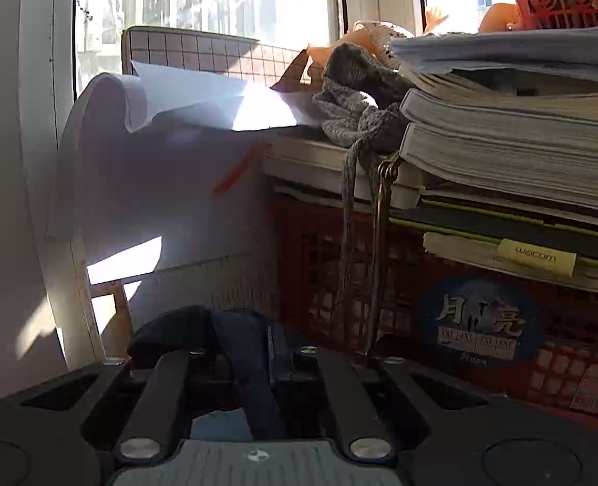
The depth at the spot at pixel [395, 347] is 28.7 cm.
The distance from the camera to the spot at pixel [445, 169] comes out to 23.3 cm.
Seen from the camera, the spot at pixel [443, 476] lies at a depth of 5.2 cm.
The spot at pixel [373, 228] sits 26.4 cm from the camera.
